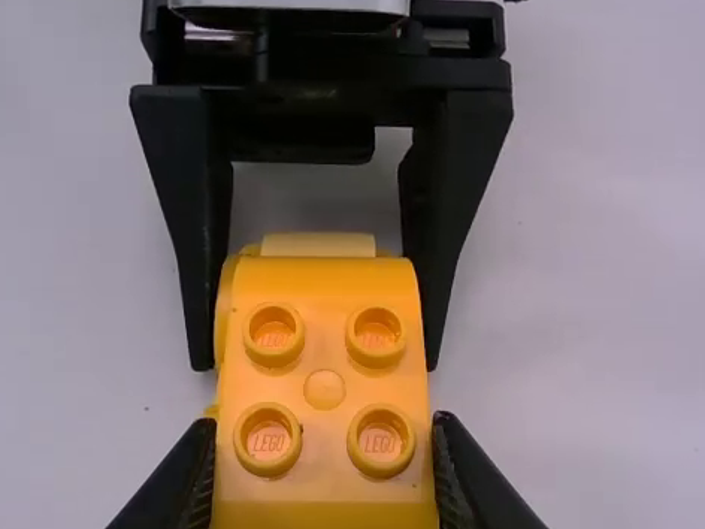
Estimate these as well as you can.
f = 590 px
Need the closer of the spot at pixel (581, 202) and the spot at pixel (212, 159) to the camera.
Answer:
the spot at pixel (212, 159)
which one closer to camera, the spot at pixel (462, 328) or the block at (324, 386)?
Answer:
the block at (324, 386)
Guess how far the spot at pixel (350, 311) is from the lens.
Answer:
10.0 centimeters
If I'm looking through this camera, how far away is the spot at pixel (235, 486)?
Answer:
8.6 centimeters
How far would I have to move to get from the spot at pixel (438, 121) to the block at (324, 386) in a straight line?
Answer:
8.9 centimeters
